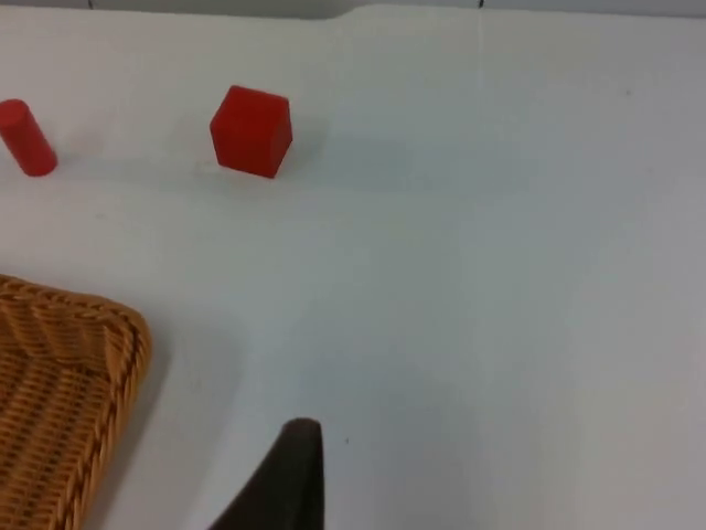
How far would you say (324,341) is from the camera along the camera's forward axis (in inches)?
19.01

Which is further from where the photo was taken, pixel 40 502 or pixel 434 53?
pixel 434 53

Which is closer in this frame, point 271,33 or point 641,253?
point 641,253

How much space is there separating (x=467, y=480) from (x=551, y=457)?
0.058m

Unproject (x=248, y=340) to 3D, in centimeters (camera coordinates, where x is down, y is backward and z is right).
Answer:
(4.1, -48.3, -7.4)

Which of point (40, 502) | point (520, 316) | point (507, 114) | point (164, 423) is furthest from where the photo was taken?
point (507, 114)

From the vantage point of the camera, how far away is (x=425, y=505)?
0.423m

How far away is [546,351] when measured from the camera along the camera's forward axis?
48.0cm

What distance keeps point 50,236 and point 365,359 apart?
268mm

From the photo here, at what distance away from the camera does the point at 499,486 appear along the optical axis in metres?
0.429

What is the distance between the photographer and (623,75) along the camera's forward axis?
0.634 metres

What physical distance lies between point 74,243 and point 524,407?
0.360 meters

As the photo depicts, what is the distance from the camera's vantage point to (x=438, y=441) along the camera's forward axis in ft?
1.457

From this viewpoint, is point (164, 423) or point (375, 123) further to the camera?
point (375, 123)

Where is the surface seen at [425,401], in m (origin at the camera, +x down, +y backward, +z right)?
(0.080, -0.459, 0.050)

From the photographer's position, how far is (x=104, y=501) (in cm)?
42.3

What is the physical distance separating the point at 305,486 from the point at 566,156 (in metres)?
0.542

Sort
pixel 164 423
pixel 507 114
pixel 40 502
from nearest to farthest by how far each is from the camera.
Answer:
pixel 40 502
pixel 164 423
pixel 507 114

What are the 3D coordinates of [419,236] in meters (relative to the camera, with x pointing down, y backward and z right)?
(-0.038, -0.534, 0.054)

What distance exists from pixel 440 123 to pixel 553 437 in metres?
0.295

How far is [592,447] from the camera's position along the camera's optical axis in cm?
44.3

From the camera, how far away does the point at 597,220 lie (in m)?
0.542

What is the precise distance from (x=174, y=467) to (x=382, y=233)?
23.3cm
